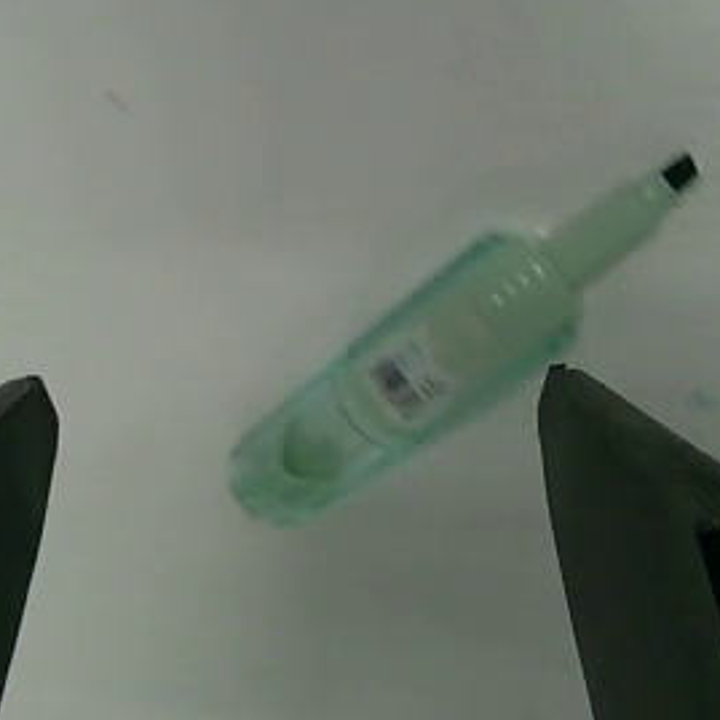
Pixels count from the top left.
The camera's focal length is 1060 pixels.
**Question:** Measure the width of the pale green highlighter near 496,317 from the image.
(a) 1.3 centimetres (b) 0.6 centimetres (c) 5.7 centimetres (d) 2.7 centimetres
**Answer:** d

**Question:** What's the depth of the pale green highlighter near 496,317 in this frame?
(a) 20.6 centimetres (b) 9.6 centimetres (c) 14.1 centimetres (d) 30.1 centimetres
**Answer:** a

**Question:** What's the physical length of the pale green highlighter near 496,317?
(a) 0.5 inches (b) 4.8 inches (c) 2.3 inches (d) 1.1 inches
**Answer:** b

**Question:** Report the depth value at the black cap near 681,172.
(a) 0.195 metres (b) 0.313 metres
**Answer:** a

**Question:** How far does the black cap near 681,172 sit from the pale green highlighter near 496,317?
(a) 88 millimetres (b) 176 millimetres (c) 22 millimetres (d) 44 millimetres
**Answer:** d

